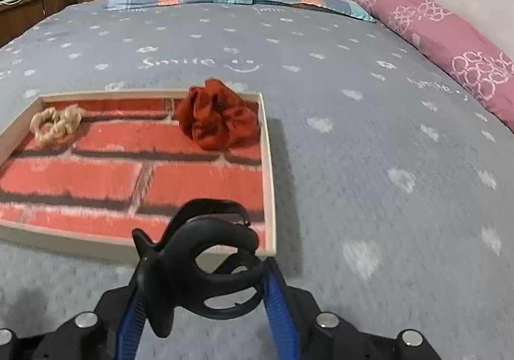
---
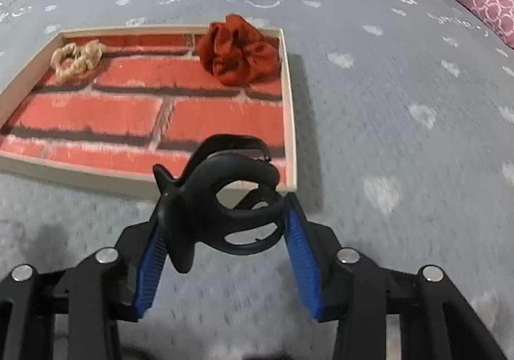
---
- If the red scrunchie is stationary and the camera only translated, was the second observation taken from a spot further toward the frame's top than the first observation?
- No
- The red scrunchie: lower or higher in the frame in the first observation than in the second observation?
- Lower
